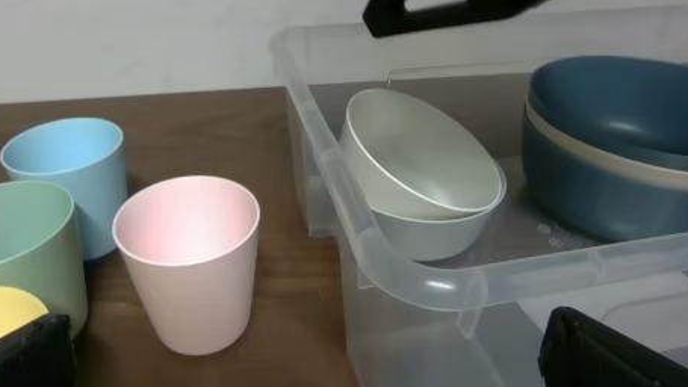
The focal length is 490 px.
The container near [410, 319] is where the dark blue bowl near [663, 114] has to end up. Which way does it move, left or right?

Left

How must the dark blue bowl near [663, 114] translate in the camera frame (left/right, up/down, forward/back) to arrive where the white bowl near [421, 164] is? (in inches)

Left: 7.6 in, down: 1.5 in, back: 0.3 in

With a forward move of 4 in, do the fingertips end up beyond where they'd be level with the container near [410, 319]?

Yes

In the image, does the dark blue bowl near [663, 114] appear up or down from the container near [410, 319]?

Up

